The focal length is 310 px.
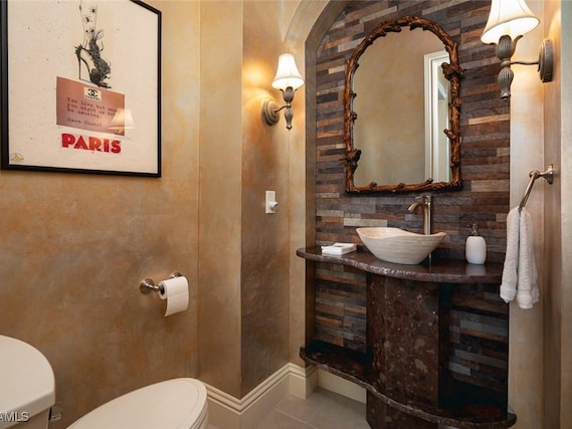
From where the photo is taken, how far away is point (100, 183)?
1396mm

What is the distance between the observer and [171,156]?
168cm

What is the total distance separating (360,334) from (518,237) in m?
1.08

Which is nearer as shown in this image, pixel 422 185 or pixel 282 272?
pixel 422 185

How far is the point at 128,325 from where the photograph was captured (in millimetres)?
1513

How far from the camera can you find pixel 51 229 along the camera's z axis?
1252 millimetres

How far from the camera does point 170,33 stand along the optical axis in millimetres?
1660

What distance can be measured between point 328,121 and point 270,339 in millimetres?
1443

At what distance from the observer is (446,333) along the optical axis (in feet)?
4.79

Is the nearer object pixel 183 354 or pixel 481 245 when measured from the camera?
pixel 481 245

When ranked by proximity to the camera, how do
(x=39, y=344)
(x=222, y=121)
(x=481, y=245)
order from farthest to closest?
(x=222, y=121), (x=481, y=245), (x=39, y=344)

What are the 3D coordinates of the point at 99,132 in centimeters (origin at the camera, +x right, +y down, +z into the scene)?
(-85, -37, 138)

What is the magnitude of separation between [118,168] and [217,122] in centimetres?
59

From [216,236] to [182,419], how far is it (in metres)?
0.90

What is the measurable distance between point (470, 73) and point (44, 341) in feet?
7.59

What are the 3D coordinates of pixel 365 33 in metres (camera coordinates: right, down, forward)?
(0.49, -1.11, 1.89)

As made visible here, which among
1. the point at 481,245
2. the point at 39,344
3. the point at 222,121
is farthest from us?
the point at 222,121

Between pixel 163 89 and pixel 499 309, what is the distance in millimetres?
2037

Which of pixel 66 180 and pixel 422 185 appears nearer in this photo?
pixel 66 180

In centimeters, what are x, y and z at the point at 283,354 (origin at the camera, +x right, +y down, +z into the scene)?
(-1, 91, 200)

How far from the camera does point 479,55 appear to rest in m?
1.55

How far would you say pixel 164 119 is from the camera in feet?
5.38

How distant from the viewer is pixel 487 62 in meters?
1.53
